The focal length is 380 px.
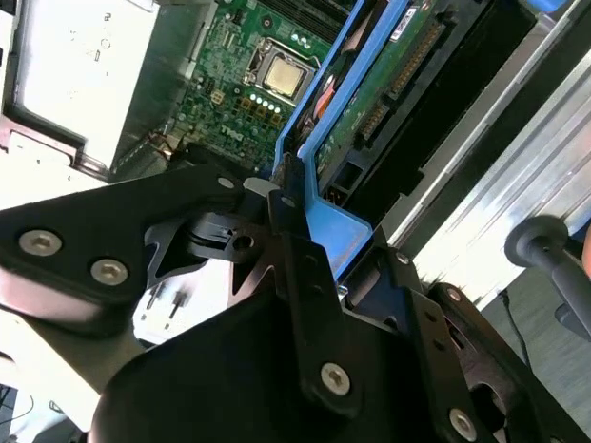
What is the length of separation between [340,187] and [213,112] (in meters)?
0.319

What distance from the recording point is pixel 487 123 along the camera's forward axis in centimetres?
26.8

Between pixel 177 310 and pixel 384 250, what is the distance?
486 mm

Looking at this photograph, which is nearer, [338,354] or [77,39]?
[338,354]

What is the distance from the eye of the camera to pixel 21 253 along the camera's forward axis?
6.3 centimetres

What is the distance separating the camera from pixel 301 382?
0.061m

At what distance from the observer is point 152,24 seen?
0.823 ft

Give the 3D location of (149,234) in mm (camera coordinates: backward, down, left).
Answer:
(-87, 3, 34)

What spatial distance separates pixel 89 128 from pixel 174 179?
0.768ft

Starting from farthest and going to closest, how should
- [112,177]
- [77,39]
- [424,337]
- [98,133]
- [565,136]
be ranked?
[565,136], [112,177], [98,133], [77,39], [424,337]

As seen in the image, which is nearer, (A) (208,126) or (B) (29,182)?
(B) (29,182)

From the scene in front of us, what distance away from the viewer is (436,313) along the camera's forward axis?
0.317 ft

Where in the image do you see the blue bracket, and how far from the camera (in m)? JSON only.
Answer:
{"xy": [323, 213], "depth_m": 0.131}

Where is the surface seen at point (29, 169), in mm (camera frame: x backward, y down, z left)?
(-293, -41, 207)

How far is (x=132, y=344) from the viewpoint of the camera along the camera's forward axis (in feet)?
0.228

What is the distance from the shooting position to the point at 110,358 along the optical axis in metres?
0.066

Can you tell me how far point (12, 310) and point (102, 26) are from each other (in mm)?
252

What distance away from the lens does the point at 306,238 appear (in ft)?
0.337
